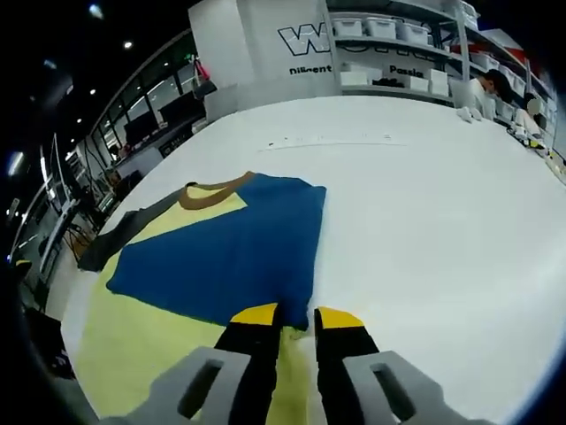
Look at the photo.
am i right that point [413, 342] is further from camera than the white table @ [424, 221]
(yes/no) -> no
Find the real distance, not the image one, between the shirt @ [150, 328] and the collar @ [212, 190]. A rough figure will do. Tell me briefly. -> Best guess: 21 centimeters.
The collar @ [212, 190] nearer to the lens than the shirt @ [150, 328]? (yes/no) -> no
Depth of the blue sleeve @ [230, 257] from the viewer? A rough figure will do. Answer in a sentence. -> It's 16 centimeters away.
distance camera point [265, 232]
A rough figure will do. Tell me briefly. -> 17 centimeters from the camera.
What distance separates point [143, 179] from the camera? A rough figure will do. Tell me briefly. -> Looks like 46 centimeters.
